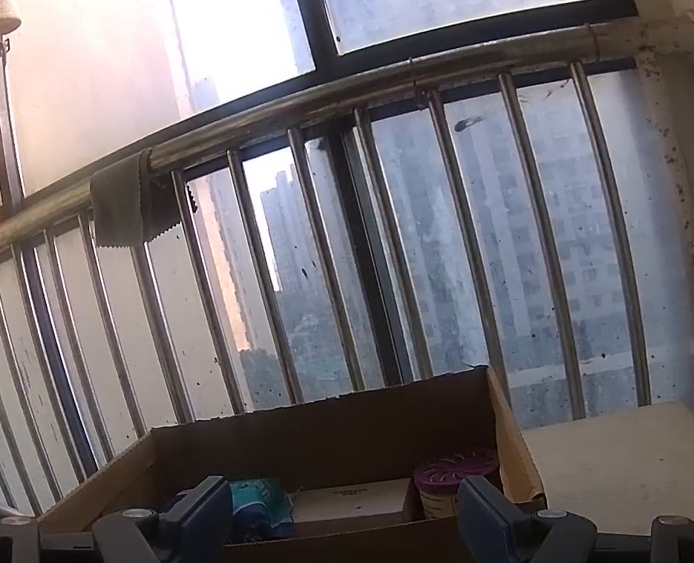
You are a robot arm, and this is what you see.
### From the camera's point of view, which is nearer: point (361, 39) or point (527, 57)?
Should be point (527, 57).

### From the camera's point of view, which is nearer: point (678, 193) or point (296, 137)?
Should be point (678, 193).

### From the camera's point of view, which is nearer: point (571, 65) or point (574, 453)?
Should be point (574, 453).

### Tell me the distance from the viewpoint to point (518, 359). In m, please. A rough figure will do.
0.84 m from the camera.

### Estimate, in the real 3D scene, the distance from point (361, 39) to point (296, 137). In m, please. A rough figure will do.
I'd say 0.25 m.

